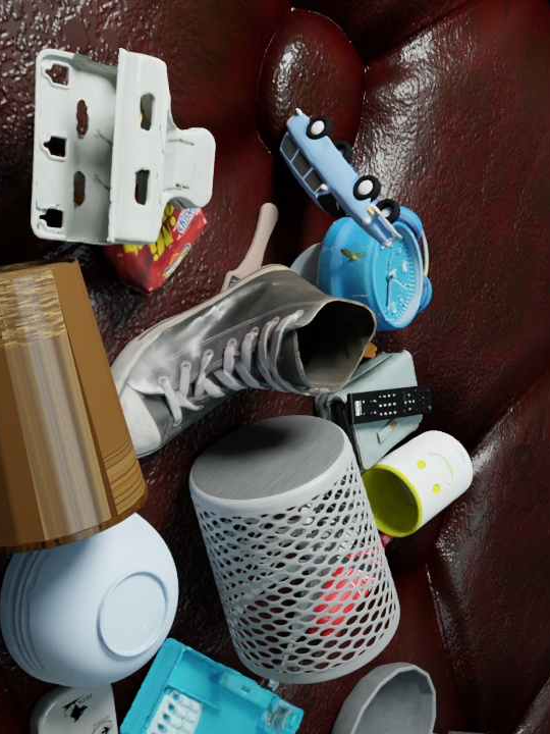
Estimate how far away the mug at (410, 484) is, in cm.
101.3
